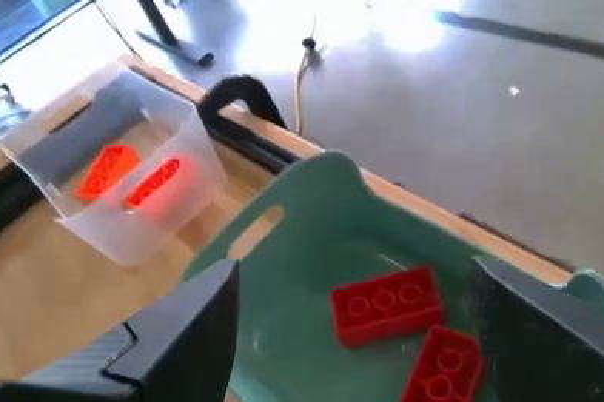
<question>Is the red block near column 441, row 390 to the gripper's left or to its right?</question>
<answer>right</answer>
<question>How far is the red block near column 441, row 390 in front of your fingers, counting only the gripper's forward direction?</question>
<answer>Around 0.118 m to go.</answer>
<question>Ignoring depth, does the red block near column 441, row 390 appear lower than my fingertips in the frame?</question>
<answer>Yes.</answer>
